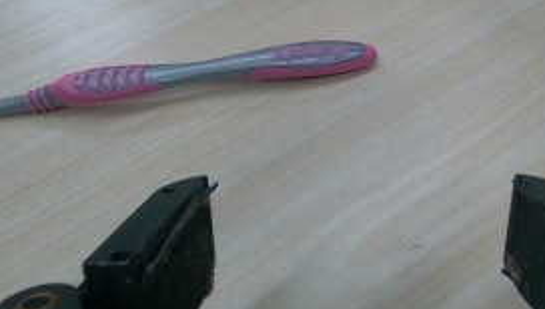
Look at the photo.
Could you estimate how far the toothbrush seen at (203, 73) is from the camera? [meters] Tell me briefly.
About 0.166 metres.
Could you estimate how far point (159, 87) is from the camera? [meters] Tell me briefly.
About 0.167 metres.
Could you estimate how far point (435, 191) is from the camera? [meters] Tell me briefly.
About 0.136 metres.
